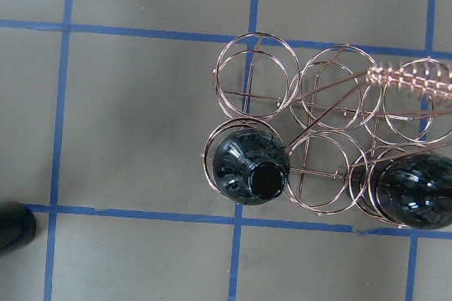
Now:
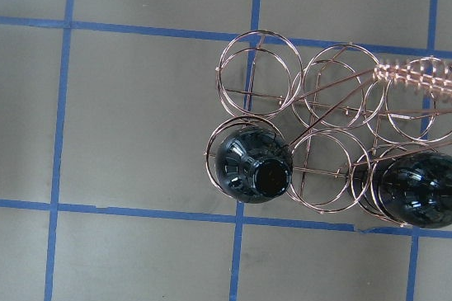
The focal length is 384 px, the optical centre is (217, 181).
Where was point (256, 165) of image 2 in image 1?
[251, 167]
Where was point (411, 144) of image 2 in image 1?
[409, 145]
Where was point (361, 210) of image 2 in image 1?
[359, 211]
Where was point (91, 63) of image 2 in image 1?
[90, 65]
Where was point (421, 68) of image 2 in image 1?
[414, 71]
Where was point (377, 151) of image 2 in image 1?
[375, 152]
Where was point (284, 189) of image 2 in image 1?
[279, 191]
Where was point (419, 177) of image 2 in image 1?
[416, 178]
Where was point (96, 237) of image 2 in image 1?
[95, 238]
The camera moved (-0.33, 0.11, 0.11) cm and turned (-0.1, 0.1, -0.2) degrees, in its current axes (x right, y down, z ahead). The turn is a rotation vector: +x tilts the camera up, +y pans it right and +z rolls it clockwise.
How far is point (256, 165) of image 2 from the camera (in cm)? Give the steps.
Match in image 1: (251, 167)
Lens distortion: small
Without the rotation = (251, 167) rotated by (0.1, -0.1, 0.2) degrees = (250, 166)
Disparity in x = 250 - 256 = -6 px, too small to triangulate
Estimated depth ≈ 25.6 cm
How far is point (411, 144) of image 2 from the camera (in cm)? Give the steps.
Match in image 1: (409, 145)
Lens distortion: small
Without the rotation = (409, 145) rotated by (0.1, -0.1, 0.2) degrees = (408, 145)
Disparity in x = 408 - 411 = -3 px, too small to triangulate
Estimated depth ≈ 50.7 cm
